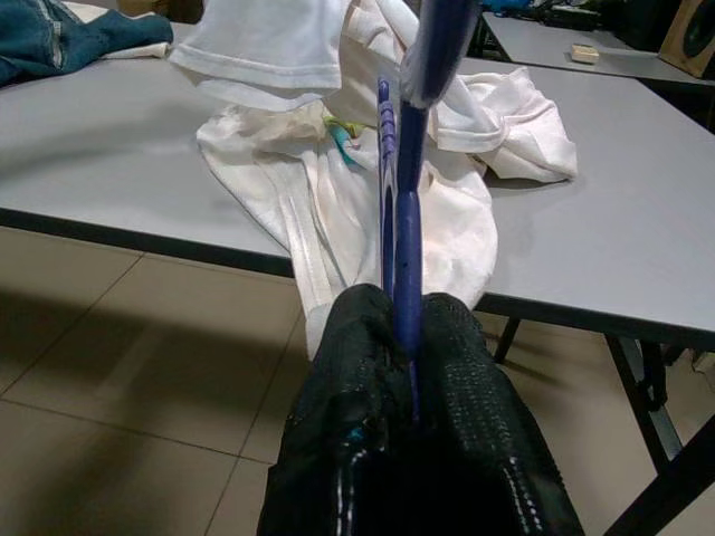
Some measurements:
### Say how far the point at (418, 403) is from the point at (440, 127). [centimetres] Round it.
28

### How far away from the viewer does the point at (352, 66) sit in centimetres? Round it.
31

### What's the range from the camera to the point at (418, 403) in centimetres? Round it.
7

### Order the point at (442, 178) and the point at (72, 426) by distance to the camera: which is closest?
point at (442, 178)

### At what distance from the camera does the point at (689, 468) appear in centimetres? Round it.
42

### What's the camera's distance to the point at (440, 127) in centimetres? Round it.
32

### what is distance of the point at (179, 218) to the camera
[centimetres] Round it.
31

